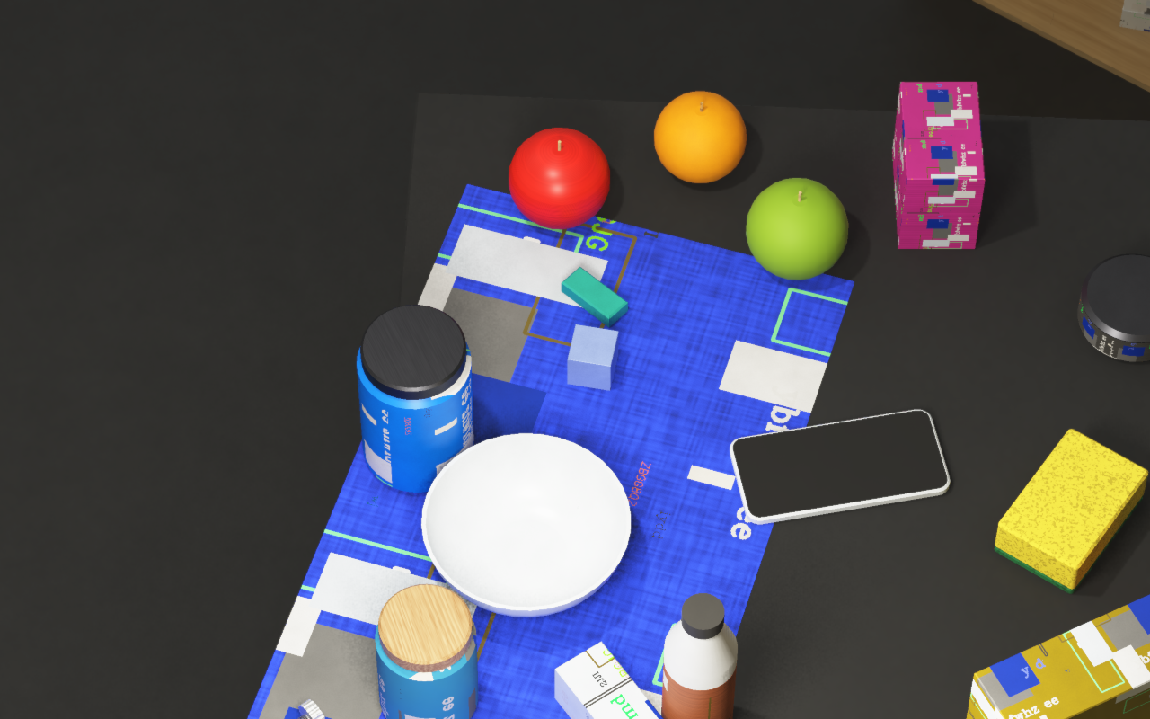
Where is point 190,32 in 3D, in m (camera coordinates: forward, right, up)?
(4.167, -0.407, 0.346)

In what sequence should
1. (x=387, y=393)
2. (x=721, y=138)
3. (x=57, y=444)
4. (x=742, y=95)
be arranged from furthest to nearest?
(x=742, y=95), (x=57, y=444), (x=721, y=138), (x=387, y=393)

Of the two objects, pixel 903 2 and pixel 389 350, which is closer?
pixel 389 350

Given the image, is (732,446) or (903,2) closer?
(732,446)

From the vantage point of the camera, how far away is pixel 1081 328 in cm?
307.3

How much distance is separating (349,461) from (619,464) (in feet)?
2.922

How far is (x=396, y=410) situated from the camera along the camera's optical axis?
289.5cm

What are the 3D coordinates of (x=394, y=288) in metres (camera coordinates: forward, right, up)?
(3.979, -0.182, 0.072)

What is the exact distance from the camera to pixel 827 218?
3.056 metres

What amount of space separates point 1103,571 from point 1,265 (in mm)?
1449

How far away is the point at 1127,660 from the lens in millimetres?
2557

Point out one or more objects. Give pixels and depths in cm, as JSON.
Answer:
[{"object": "bottle", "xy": [699, 662], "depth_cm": 276.2}, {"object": "box", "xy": [938, 164], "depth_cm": 305.6}]

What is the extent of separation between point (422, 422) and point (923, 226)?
1.499 ft

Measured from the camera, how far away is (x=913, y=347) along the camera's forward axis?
3.070 metres

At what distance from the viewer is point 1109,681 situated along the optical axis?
2548 mm

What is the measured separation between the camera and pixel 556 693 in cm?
287.9

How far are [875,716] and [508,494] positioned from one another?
12.88 inches

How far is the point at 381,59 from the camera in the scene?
4.147 m
